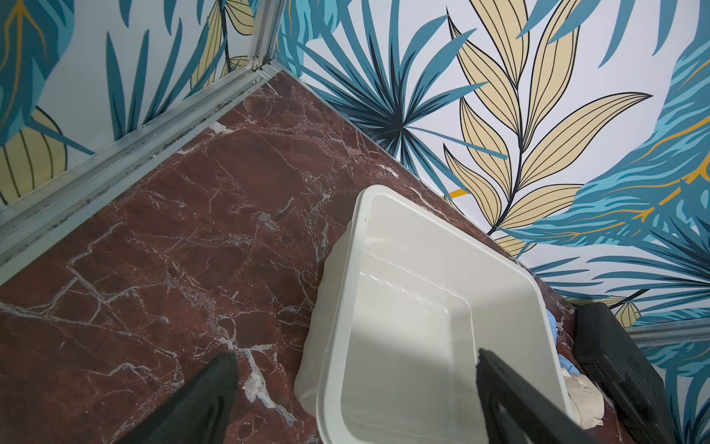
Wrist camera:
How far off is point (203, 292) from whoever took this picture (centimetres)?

27 centimetres or so.

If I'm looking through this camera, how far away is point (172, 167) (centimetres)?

Estimated at 31 centimetres.

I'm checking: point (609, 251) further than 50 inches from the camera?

No

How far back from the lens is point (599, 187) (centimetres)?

I'd estimate 50 centimetres.

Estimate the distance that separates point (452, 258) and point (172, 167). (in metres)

It's about 0.37 metres.

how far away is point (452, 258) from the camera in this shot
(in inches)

13 inches from the camera.

